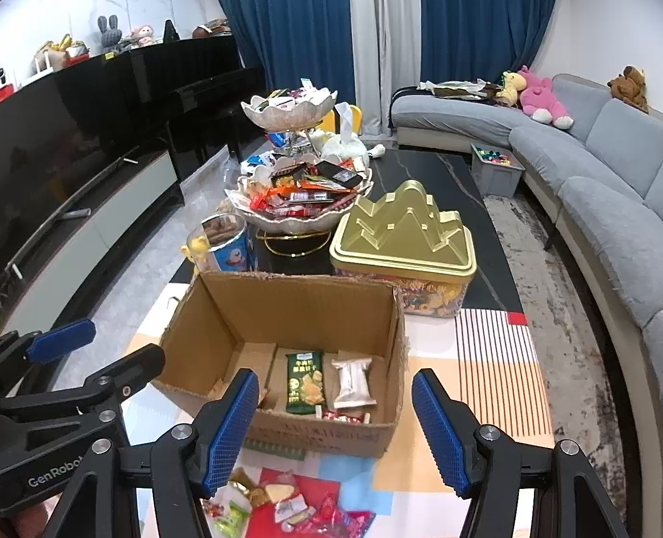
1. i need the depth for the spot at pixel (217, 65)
Around 192.2 centimeters.
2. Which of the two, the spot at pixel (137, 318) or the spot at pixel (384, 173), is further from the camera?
That's the spot at pixel (137, 318).
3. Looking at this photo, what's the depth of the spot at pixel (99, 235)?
Roughly 104.2 centimeters.
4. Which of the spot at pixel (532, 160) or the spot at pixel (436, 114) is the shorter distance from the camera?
It's the spot at pixel (532, 160).
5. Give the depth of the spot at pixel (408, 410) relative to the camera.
Estimated at 33.3 centimeters.
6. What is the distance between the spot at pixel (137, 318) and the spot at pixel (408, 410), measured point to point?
It's about 113.3 centimeters.
